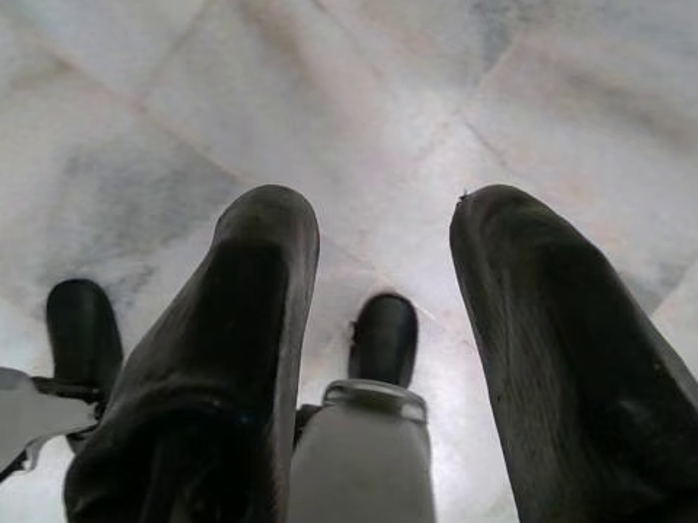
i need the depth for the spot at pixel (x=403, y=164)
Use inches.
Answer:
25.6 inches
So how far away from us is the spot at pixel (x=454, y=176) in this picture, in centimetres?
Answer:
65.2 centimetres
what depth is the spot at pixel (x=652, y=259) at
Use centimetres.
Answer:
65.9 centimetres
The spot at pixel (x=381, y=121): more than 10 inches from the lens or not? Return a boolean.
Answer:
True
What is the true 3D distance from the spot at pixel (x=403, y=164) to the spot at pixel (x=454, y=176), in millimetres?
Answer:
58 millimetres
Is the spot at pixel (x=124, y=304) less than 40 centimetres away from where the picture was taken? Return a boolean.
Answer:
False
